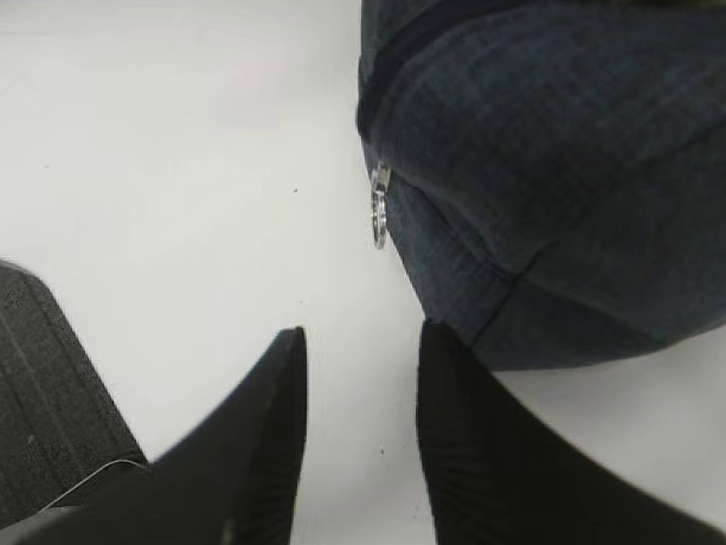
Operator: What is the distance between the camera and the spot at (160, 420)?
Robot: Roughly 25 centimeters.
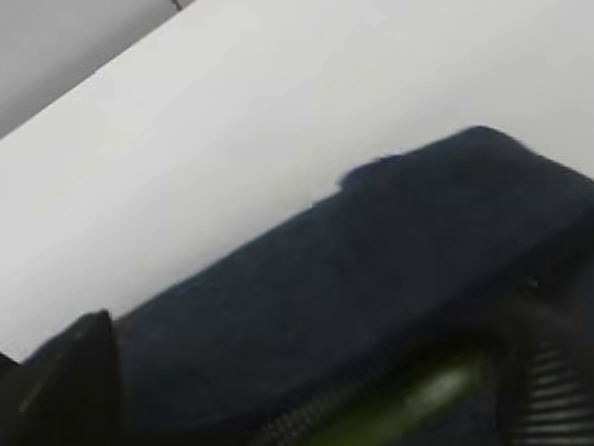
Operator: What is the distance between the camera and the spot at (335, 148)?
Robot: Roughly 48 centimeters.
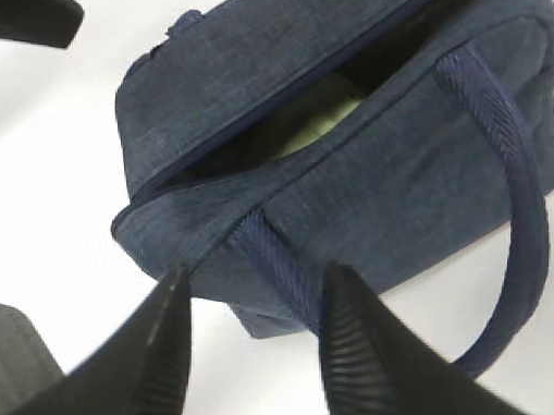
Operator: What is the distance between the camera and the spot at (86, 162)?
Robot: Roughly 46 centimeters.
